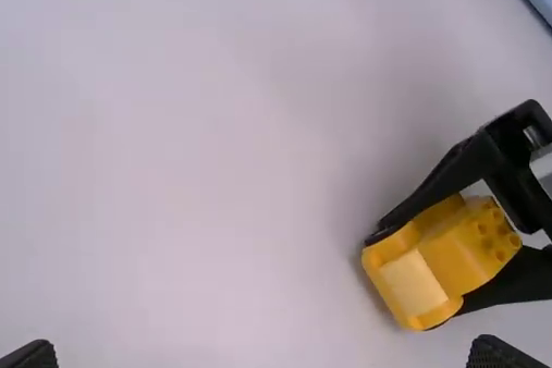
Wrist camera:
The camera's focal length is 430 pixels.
length (the yellow taxi at (443, 256)) = 0.08 meters.
distance camera to the yellow taxi at (443, 256) = 0.22 meters.
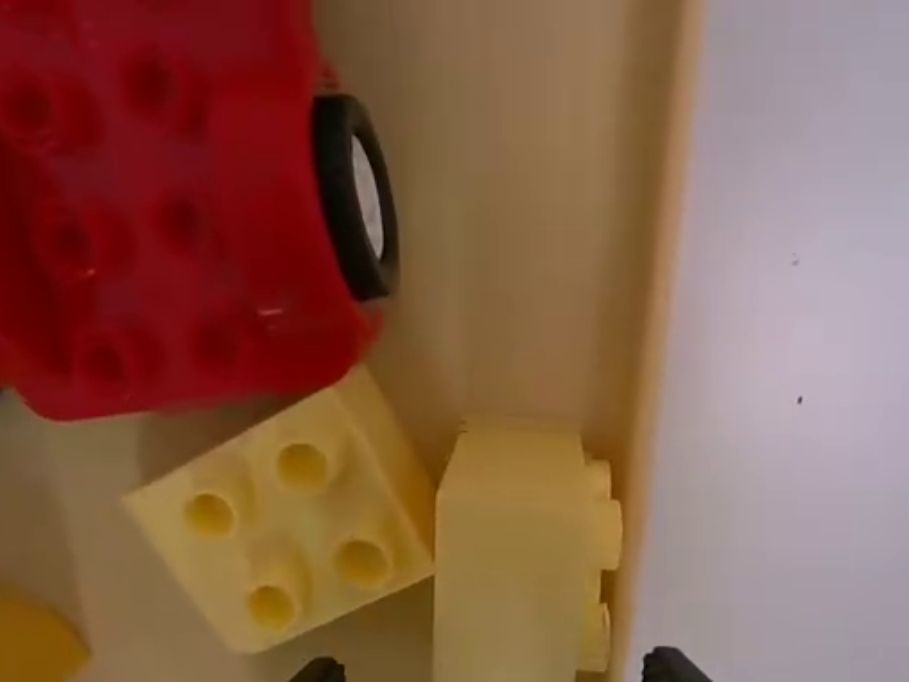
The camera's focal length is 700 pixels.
distance camera to the curved-ended pale-yellow plastic block at (510, 584) = 0.09 meters.
